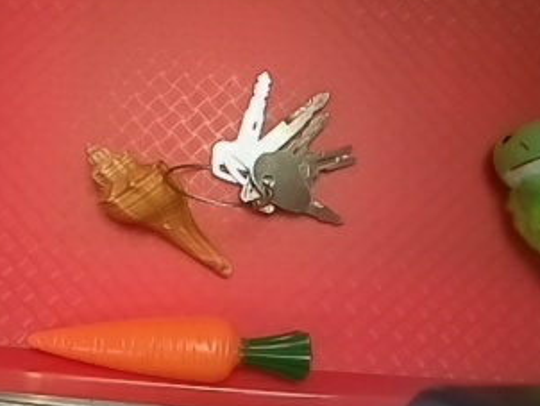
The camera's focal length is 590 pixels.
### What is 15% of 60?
15% of 60 is 9.

### For this image, determine the depth of the silver keys at <276, 165>.
285 millimeters

### Along the viewing direction, how far away is the point at <220, 188>?
287 millimeters

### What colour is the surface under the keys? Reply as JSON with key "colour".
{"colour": "red"}

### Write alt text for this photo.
A bunch of keys, a seashell, a toy carrot and part of a green toy lie on a textured surface.

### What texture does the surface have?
A raised woven, basket-like pattern

